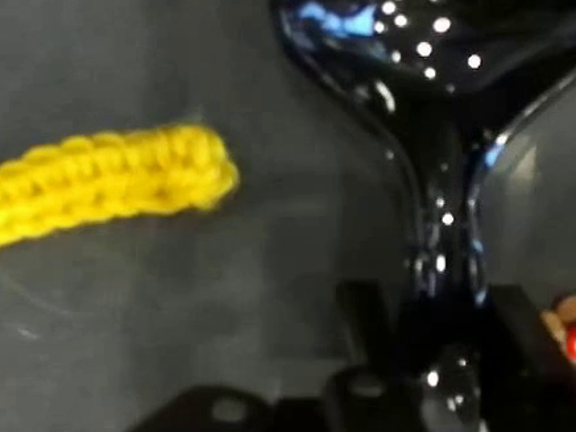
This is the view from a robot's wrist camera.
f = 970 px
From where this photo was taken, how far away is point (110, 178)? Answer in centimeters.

16.6 centimetres

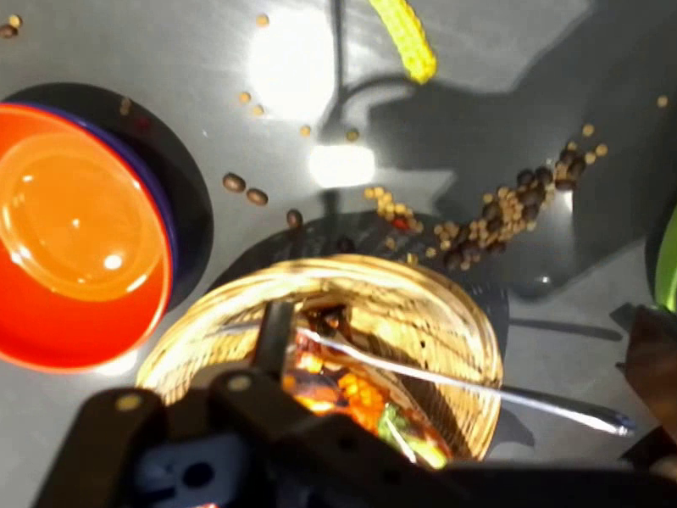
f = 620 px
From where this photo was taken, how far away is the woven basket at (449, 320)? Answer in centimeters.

28.5 centimetres

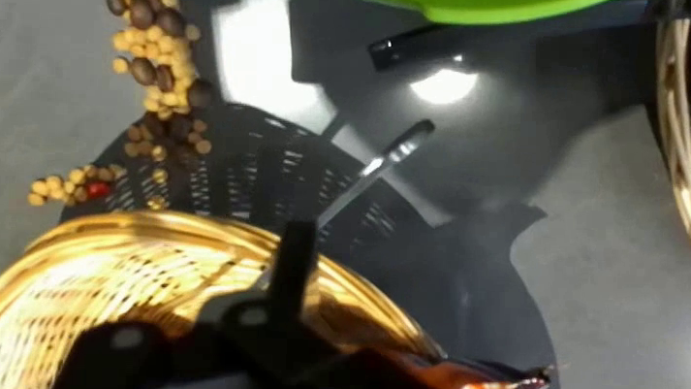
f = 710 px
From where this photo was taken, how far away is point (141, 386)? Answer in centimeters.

10.0 centimetres

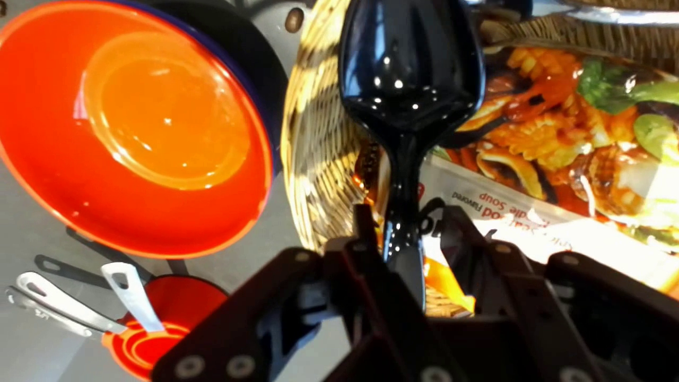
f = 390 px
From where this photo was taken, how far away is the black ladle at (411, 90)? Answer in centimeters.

14.4 centimetres

